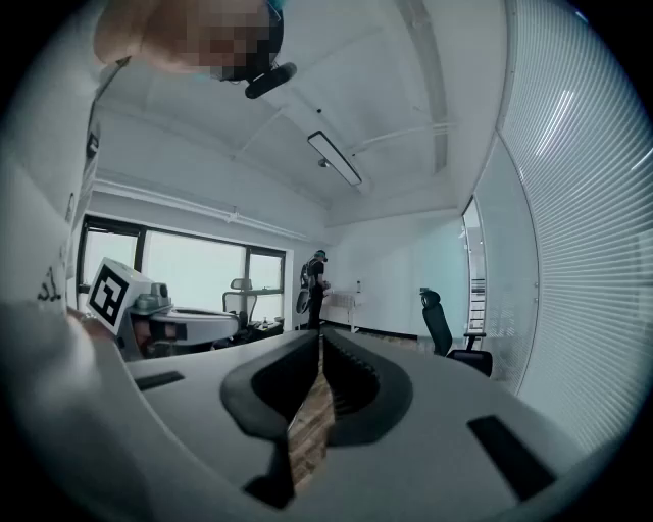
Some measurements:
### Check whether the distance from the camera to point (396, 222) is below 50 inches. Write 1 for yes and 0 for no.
0

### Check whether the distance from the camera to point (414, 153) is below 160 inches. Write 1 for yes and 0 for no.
1

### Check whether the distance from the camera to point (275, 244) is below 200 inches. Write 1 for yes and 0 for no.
1

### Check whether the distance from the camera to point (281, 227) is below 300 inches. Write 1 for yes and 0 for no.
1

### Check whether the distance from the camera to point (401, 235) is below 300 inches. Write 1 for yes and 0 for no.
1

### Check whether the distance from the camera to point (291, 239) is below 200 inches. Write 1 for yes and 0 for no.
1

